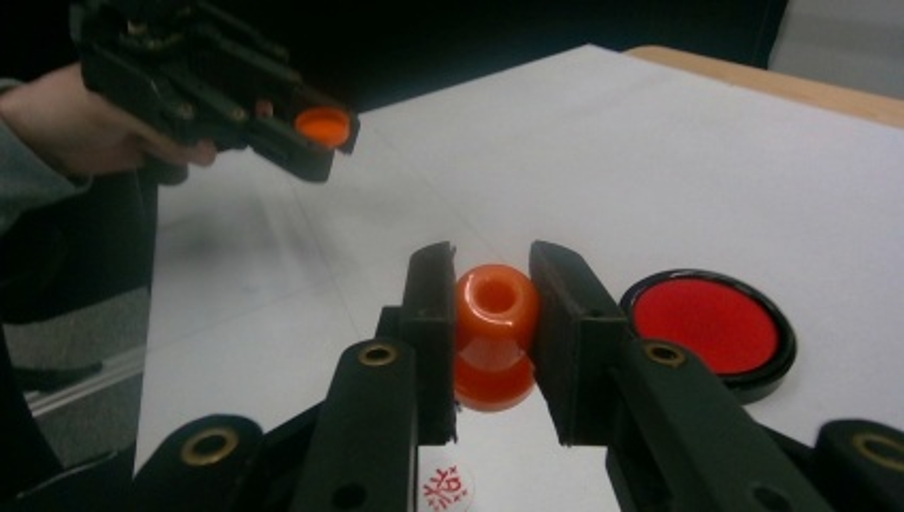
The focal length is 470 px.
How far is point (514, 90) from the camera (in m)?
0.475
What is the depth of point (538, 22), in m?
0.669
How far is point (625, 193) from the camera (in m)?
0.307
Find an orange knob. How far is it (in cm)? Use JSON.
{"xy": [497, 299], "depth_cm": 8.4}
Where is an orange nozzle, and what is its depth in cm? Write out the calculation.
Location: (320, 122)
Edges: (301, 112), (349, 136)
Size in pixels = sqrt((349 - 301)^2 + (136 - 112)^2) = 54 px
True size ≈ 2.8 cm
Distance = focal length * true size / size in pixels = 470 * 2.8 / 54 = 24.4 cm
